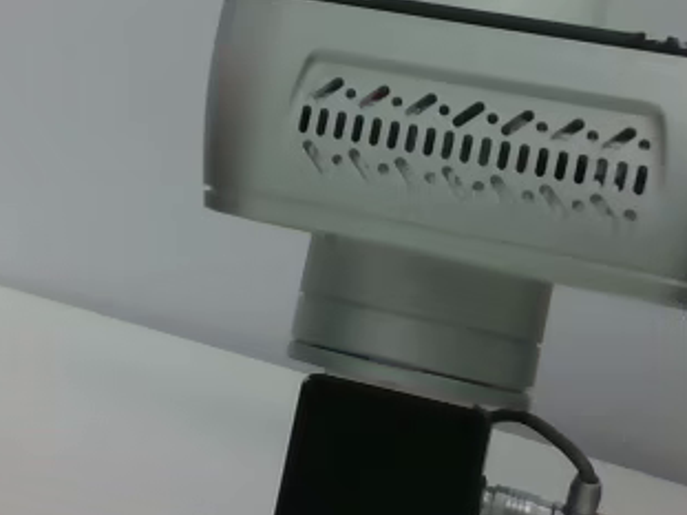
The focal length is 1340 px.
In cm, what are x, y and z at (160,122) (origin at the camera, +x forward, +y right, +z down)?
(81.8, -11.2, -8.3)

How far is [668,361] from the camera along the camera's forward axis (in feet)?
2.69

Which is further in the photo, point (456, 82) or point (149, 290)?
point (149, 290)

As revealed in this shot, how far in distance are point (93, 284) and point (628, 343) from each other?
12.76 inches

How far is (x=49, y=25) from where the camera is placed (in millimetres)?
813

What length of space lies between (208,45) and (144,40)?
4.0 cm

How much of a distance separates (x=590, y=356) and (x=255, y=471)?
0.869 feet

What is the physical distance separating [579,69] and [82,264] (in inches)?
23.90

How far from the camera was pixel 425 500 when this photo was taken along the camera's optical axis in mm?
318

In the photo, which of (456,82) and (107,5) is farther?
(107,5)

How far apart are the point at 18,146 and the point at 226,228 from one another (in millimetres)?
142

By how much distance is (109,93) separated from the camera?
81.8 centimetres

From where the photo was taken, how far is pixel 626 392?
0.82 meters

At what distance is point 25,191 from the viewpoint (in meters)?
0.83

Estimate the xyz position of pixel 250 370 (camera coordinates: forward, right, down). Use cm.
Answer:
(79.3, -5.4, 6.6)

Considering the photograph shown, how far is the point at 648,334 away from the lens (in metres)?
0.82

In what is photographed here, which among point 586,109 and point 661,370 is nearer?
point 586,109

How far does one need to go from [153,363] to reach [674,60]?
52.5 centimetres

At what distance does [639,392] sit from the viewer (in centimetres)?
82.3

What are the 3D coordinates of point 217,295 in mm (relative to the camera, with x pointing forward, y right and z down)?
(835, -78, 24)

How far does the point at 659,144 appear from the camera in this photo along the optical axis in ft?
0.89
